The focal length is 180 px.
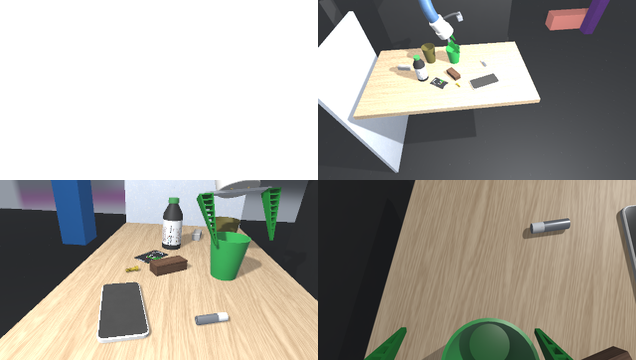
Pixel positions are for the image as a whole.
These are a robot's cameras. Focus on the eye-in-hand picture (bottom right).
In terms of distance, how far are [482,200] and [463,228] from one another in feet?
0.169

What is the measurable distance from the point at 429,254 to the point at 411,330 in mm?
107

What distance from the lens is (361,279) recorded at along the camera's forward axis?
531 millimetres

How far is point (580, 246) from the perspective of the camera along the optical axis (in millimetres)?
250

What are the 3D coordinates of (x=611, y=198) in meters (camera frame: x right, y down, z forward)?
(0.190, -0.101, 0.259)

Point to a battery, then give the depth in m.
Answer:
(550, 225), 0.243 m

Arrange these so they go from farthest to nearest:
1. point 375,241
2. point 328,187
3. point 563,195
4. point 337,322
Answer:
1. point 375,241
2. point 337,322
3. point 328,187
4. point 563,195

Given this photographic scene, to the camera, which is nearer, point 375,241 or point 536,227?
point 536,227

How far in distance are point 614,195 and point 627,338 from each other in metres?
0.195

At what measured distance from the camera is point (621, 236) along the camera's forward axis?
249mm

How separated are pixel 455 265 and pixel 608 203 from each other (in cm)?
23.3

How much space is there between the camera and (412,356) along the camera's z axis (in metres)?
0.240

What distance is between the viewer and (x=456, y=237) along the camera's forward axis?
0.866ft

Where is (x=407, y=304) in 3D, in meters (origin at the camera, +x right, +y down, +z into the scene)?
(-0.096, 0.048, 0.252)

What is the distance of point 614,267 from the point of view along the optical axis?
0.243 m

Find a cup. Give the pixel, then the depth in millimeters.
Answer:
(489, 342), 233 millimeters

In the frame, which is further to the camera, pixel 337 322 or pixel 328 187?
pixel 337 322

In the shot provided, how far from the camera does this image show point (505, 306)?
0.798 feet

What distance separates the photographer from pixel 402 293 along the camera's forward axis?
0.255m
